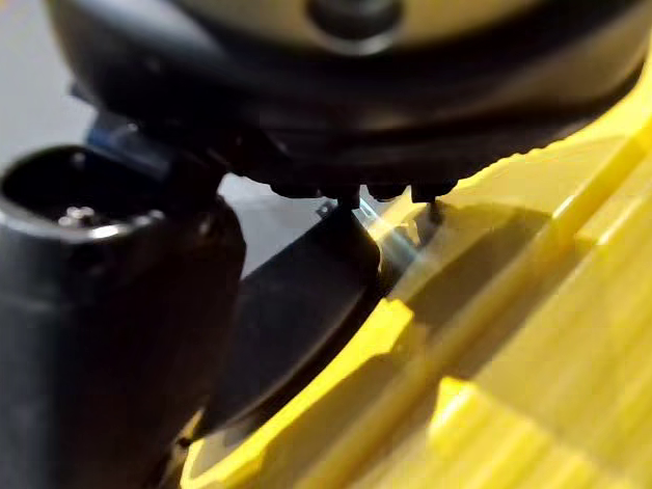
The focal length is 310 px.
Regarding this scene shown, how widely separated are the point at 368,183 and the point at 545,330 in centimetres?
4.9

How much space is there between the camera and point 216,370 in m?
0.07

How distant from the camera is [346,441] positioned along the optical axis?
0.211 feet

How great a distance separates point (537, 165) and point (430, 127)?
0.228ft

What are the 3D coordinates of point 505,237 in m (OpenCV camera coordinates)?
(0.046, -0.002, 0.079)

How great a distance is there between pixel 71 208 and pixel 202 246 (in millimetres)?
21

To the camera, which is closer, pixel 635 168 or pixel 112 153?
pixel 112 153

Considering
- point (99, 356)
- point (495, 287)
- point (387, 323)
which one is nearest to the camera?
point (99, 356)

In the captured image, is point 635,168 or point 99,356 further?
point 635,168

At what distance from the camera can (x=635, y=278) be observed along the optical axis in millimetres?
61

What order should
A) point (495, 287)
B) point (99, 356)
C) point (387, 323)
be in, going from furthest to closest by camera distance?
point (387, 323), point (495, 287), point (99, 356)

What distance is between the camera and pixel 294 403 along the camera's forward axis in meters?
0.09

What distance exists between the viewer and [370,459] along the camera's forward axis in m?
0.06

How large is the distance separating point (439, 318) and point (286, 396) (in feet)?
0.16

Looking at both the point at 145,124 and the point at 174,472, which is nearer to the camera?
the point at 145,124

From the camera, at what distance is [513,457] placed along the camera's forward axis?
0.05 m

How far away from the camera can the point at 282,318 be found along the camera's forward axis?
0.308 feet

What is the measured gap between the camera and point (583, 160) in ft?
0.28

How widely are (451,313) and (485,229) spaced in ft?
0.10

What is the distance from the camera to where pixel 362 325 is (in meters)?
0.10

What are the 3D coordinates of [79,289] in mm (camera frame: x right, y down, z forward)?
(-33, 6, 43)

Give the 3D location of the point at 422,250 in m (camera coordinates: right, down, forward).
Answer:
(0.033, 0.002, 0.106)
